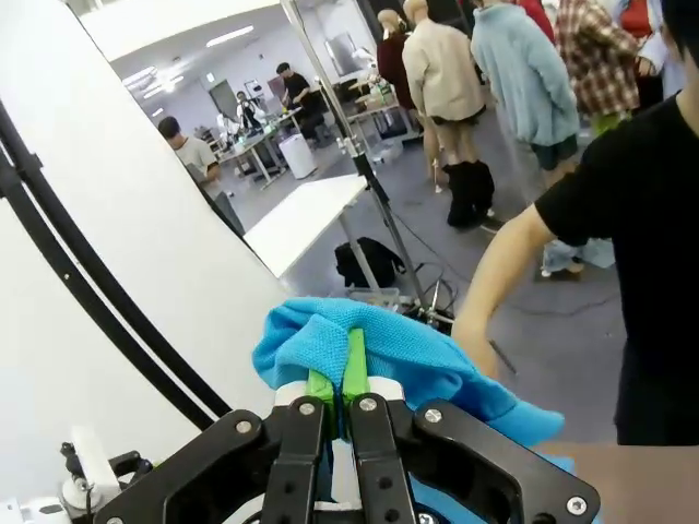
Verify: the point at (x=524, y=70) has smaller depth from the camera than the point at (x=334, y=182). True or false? true
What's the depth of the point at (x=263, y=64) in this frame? approx. 4.7m
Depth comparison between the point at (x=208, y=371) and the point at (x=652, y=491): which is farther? the point at (x=208, y=371)
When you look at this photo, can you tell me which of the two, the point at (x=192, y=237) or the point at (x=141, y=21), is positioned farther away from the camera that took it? the point at (x=141, y=21)
